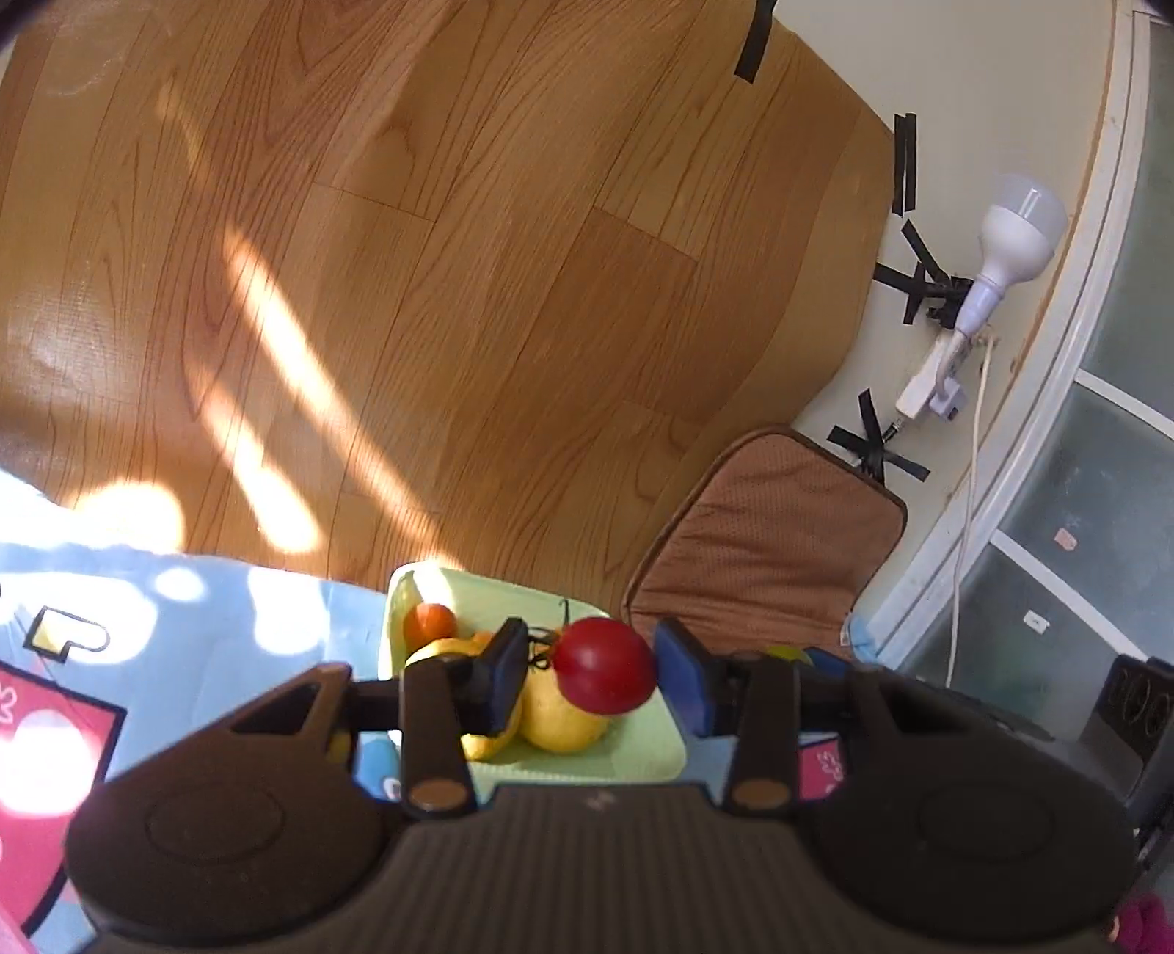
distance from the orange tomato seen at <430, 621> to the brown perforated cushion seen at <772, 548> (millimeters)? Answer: Approx. 372 mm.
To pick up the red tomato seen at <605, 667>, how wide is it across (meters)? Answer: Approx. 0.027 m.
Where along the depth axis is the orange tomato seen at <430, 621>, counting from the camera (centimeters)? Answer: Approx. 33.4 cm.
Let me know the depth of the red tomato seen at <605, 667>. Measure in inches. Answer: Approx. 5.5 in.
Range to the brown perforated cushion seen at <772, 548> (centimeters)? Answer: Approx. 56.2 cm.
